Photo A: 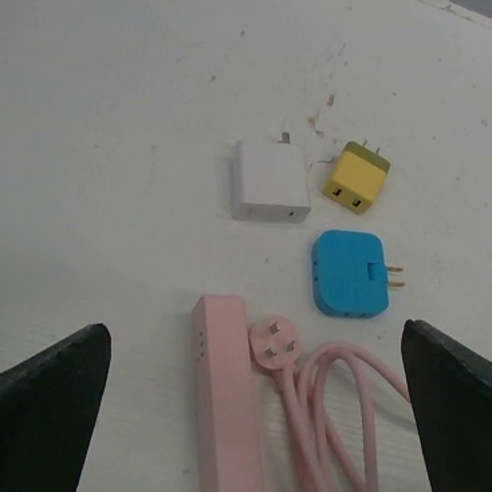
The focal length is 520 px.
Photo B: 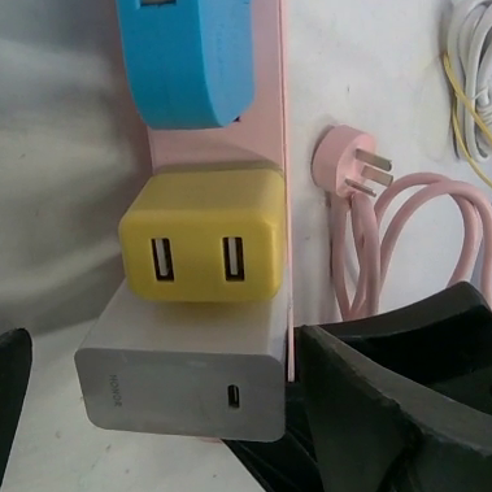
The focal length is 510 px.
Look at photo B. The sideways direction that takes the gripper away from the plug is left.
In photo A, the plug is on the right.
